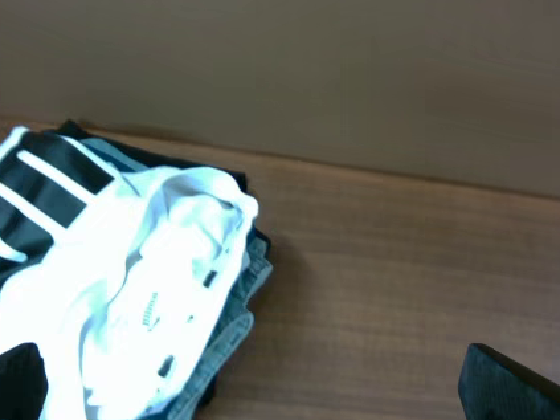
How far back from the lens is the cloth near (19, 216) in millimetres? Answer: 293 millimeters
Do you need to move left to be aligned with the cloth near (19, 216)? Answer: yes
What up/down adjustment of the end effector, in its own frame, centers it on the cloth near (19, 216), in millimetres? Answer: down: 59 millimeters
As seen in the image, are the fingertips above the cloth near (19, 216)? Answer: no
